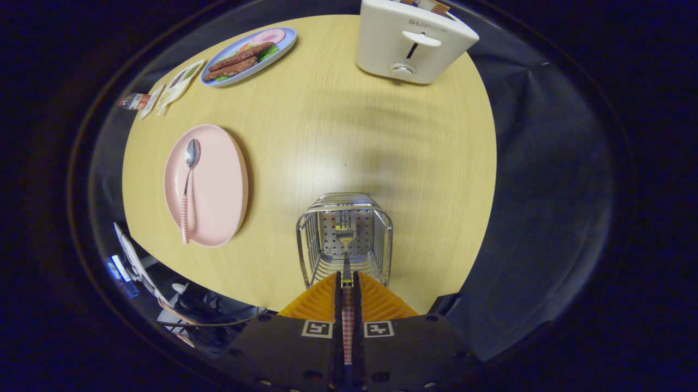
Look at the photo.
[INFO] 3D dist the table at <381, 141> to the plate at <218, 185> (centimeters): 26
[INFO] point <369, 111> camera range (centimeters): 21
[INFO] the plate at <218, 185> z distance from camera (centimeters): 21
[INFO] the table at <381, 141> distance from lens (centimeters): 22
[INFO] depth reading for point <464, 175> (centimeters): 23
